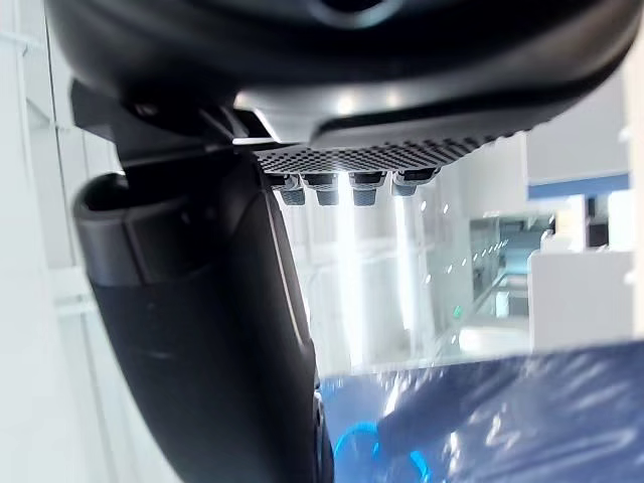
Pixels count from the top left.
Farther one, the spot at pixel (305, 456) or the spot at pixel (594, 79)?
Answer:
The spot at pixel (305, 456)
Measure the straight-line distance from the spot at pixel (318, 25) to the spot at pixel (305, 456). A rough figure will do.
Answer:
3in
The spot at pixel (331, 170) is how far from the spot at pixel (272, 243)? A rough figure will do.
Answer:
2in
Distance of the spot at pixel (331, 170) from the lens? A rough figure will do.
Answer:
4in
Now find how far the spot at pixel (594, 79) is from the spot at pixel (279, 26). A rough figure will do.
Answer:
2in
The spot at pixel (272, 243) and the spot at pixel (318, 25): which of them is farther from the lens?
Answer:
The spot at pixel (272, 243)
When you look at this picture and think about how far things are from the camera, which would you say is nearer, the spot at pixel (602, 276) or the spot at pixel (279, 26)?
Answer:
The spot at pixel (279, 26)
